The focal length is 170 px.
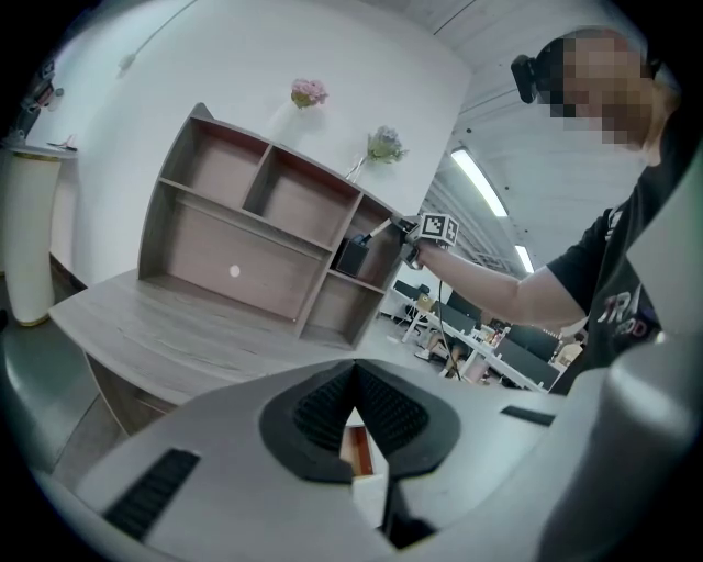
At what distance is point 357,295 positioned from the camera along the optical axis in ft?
2.307

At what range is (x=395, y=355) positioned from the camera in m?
2.193

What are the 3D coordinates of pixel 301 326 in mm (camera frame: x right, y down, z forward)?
(-173, 152, 536)

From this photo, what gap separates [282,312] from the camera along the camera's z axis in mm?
621

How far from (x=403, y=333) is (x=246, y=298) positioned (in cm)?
323.6

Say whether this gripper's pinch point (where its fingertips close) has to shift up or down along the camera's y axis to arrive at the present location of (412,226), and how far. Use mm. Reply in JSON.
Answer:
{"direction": "up", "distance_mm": 206}

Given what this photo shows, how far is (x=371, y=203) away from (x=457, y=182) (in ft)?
8.581

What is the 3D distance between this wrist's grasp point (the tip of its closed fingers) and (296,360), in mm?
401

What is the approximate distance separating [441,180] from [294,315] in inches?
117.39

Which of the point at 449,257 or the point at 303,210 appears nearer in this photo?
the point at 449,257

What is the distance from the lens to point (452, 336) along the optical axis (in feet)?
6.728

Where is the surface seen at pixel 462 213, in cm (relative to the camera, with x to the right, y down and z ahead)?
(215.4, -134.2, 277.9)

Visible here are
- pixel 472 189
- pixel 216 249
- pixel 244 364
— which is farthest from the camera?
pixel 472 189

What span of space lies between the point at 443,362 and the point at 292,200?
3.165 meters

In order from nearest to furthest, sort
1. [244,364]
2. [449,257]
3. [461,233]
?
[244,364] → [449,257] → [461,233]

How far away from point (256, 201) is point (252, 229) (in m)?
0.096

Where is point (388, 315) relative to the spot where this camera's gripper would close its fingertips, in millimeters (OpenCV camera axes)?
(815, 740, 3677)

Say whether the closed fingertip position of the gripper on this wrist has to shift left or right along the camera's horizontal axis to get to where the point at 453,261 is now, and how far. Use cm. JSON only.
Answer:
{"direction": "right", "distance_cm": 24.2}

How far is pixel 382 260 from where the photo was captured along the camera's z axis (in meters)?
0.688

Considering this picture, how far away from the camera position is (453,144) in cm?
146.8

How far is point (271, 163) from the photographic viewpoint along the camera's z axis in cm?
42.0

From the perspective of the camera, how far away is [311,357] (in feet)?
1.563

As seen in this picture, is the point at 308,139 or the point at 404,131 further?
the point at 404,131

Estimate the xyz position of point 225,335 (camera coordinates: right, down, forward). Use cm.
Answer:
(-34.4, 14.5, 37.3)

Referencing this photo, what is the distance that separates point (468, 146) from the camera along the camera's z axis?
1406 mm

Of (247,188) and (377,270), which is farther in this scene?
(377,270)

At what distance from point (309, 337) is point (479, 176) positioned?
2085mm
